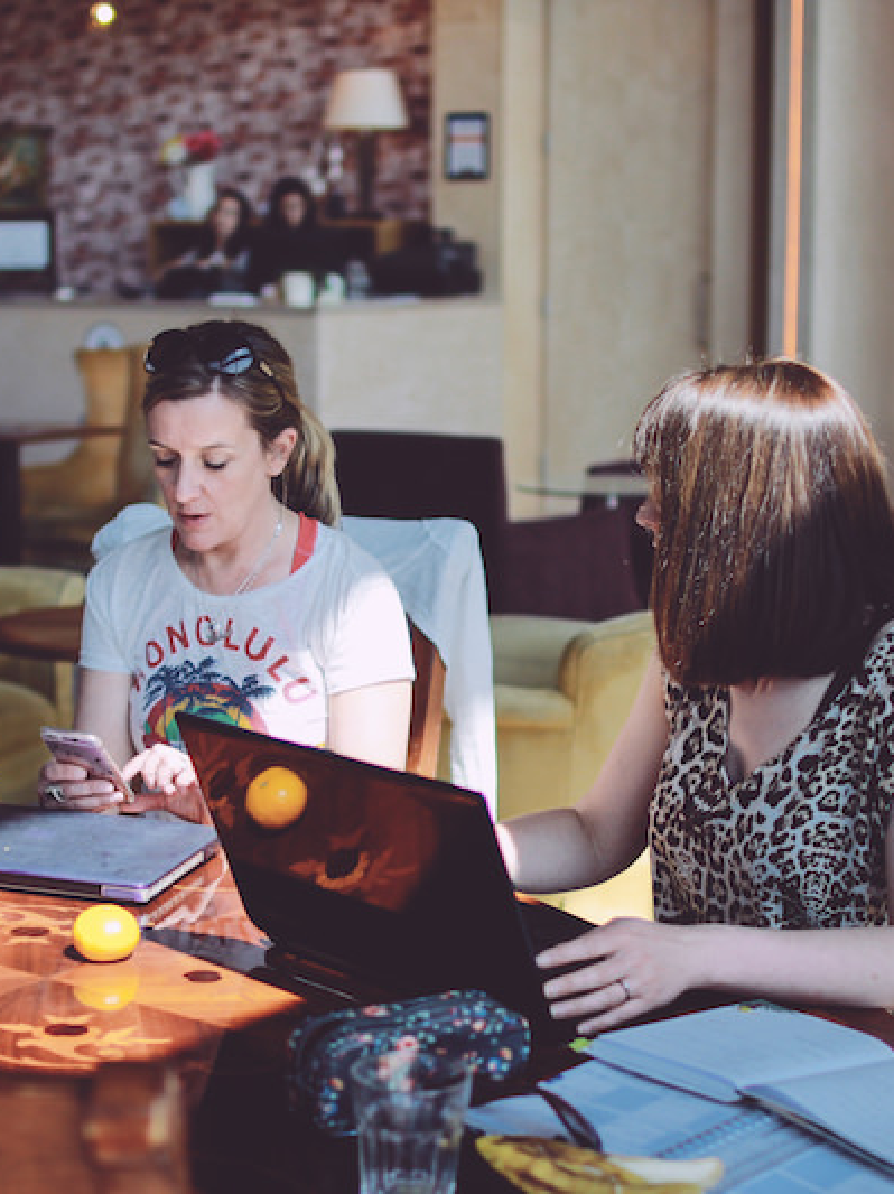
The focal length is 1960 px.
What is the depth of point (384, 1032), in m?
1.396
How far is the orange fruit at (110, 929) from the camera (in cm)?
171.6
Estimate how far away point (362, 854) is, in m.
1.582
